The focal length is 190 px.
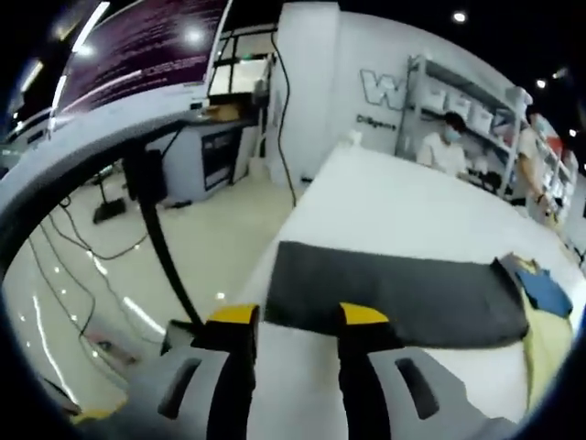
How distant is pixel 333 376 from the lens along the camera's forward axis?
0.109 meters

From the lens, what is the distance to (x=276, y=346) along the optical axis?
13.1 centimetres

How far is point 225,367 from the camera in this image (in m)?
0.055

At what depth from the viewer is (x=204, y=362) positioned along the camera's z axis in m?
0.053

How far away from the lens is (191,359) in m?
0.054

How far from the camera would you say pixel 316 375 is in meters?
0.110

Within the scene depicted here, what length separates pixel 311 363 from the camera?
0.391 feet

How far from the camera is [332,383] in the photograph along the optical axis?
10.3 cm
